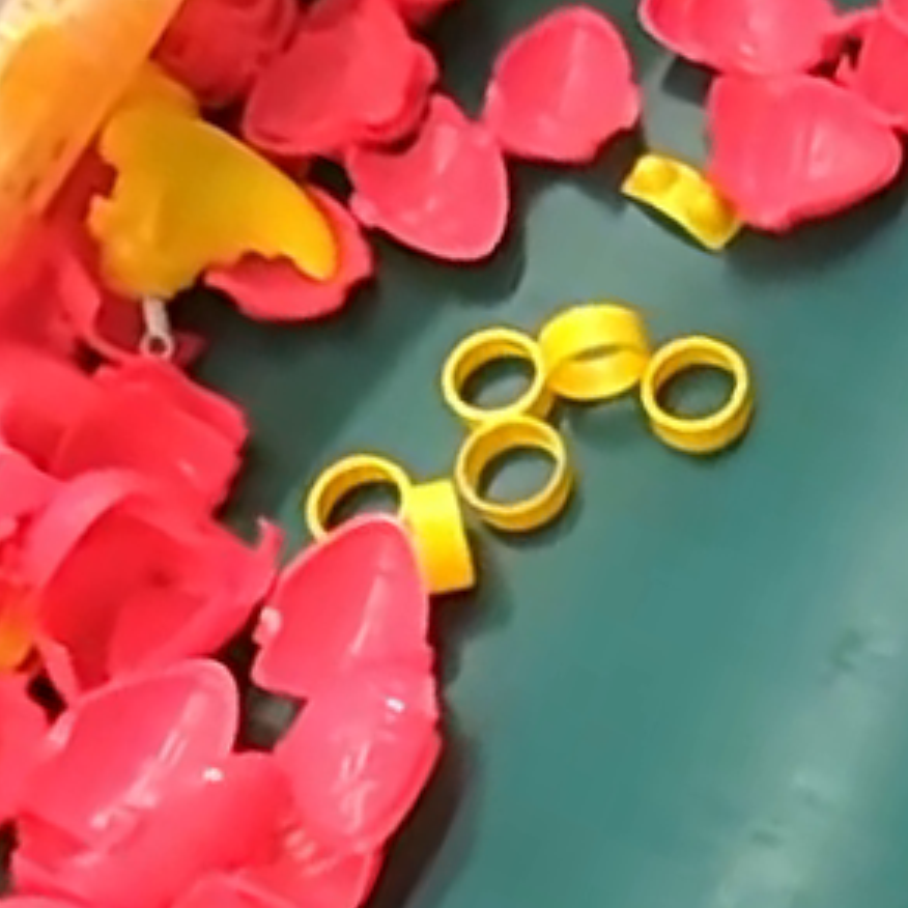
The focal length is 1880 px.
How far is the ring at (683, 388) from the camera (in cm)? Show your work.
Opposite edges: (695, 334), (695, 458)
Actual span ≈ 3.0 cm
Span in pixels = 458 − 334 = 124 px
Depth = focal length × actual span ÷ span in pixels = 1880 × 3.0 ÷ 124 = 45.5 cm
